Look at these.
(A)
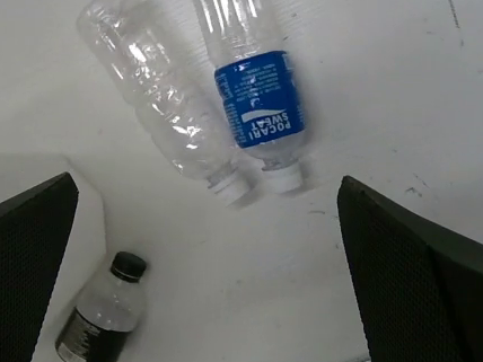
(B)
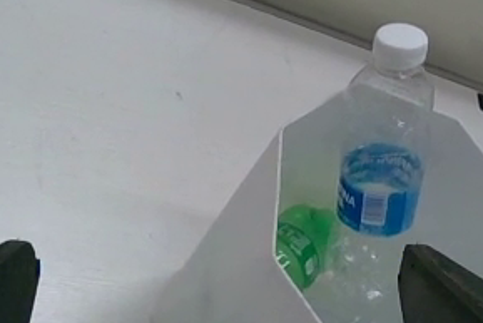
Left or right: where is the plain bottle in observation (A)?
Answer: left
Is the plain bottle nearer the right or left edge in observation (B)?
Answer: right
